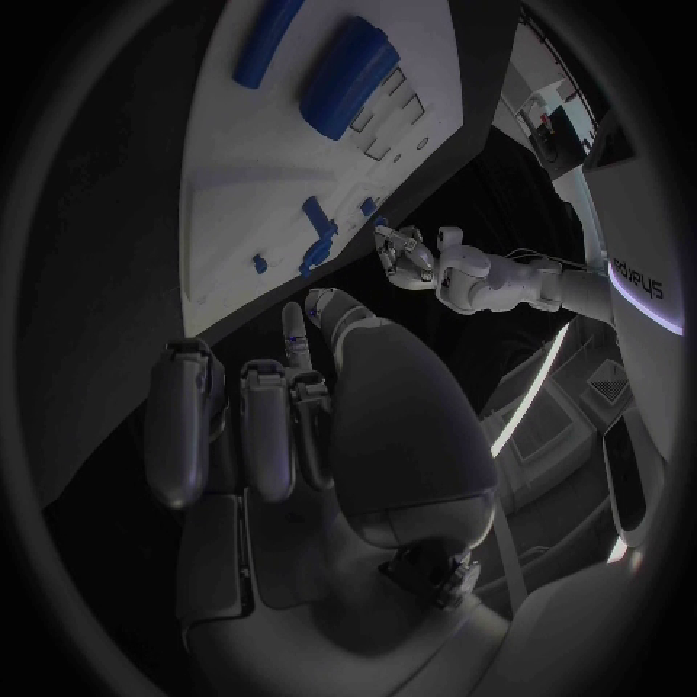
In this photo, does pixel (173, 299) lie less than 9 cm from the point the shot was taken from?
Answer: No.
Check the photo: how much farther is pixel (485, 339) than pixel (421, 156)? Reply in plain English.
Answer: In this image, pixel (485, 339) is behind pixel (421, 156) by roughly 85.8 cm.
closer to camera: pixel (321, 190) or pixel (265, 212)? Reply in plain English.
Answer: Checking pixel (321, 190) against pixel (265, 212), the one with less depth is pixel (265, 212).
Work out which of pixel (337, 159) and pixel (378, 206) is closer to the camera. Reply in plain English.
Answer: In the depth comparison of pixel (337, 159) and pixel (378, 206), the closer one is pixel (337, 159).
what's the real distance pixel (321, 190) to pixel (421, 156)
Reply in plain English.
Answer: As the crow flies, pixel (321, 190) to pixel (421, 156) is 22.6 cm.
